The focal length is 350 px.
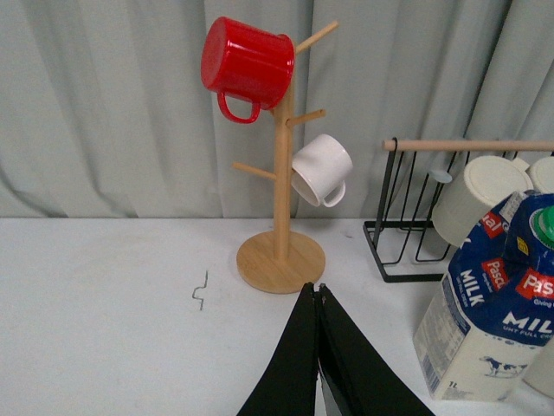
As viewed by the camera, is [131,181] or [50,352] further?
[131,181]

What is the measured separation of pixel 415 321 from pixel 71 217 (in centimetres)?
56.1

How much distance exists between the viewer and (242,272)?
18.26 inches

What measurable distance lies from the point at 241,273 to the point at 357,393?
0.414 meters

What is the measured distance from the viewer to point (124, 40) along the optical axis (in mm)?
399

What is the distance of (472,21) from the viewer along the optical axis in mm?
397

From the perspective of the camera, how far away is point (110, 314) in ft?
1.374

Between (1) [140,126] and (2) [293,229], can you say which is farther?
(2) [293,229]

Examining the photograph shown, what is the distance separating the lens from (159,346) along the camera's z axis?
382 millimetres

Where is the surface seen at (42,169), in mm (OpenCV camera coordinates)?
(-350, -65, 511)

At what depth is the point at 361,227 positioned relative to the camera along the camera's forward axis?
0.576 meters

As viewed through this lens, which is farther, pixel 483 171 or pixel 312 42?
pixel 483 171

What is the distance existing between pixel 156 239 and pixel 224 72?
0.327 metres

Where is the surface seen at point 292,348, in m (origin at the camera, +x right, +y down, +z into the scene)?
(0.003, 0.028, 0.072)

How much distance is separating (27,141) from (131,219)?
0.613 ft

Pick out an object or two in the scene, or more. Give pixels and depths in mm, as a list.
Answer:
- milk (488, 321): 259 mm

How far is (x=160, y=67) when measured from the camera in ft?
1.385

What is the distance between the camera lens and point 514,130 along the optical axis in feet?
1.556
